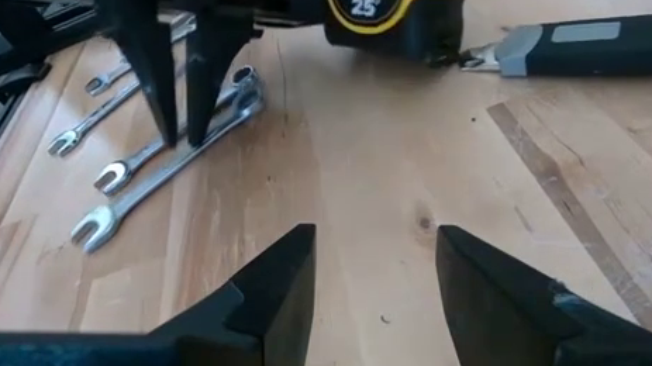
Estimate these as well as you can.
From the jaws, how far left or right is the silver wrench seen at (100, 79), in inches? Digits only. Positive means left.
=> +8.6
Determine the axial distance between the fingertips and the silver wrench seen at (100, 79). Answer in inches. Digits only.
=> 12.0
